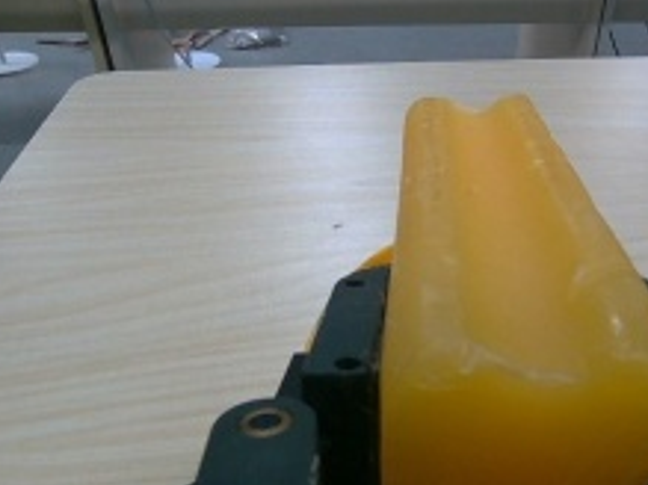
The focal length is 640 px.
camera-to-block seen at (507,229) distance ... 8.8 cm.
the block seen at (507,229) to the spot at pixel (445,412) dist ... 3.5 cm.
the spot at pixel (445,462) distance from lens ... 6.4 cm.
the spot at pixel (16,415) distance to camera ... 21.7 cm.
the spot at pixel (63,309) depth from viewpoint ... 25.9 cm.
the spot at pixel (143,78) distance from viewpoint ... 45.1 cm.
